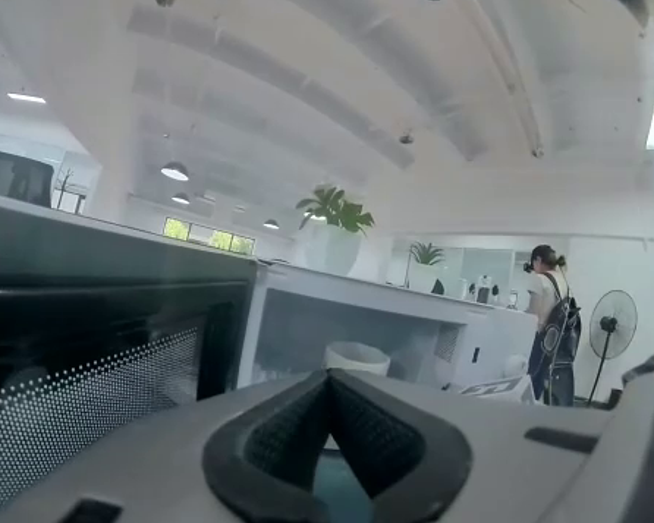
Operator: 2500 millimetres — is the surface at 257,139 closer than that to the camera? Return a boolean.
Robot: false
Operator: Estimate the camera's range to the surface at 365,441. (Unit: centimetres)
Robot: 7.4 centimetres
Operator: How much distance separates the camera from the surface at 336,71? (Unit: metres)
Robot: 2.394 metres
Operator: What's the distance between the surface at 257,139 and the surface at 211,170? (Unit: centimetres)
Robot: 171.5 centimetres
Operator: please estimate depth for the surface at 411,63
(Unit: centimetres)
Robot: 198.5 centimetres
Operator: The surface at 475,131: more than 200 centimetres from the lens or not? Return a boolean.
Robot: true
